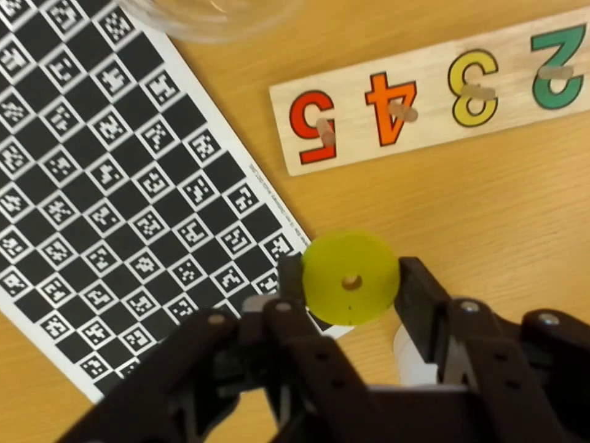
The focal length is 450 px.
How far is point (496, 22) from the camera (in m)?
0.25
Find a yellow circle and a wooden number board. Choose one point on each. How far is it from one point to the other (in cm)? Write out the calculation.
Yellow circle: at (350, 260), depth ≈ 15.3 cm
Wooden number board: at (568, 63), depth ≈ 24.5 cm
Difference across the image ≈ 16.8 cm
Depth difference = 24.5 - 15.3 = 9.2 cm
Distance = sqrt(difference across the image^2 + depth difference^2) = sqrt(16.8^2 + 9.2^2) = 19.2 cm
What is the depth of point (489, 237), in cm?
29.7
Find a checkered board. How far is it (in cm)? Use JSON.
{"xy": [66, 167], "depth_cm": 27.6}
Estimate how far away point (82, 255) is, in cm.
29.5
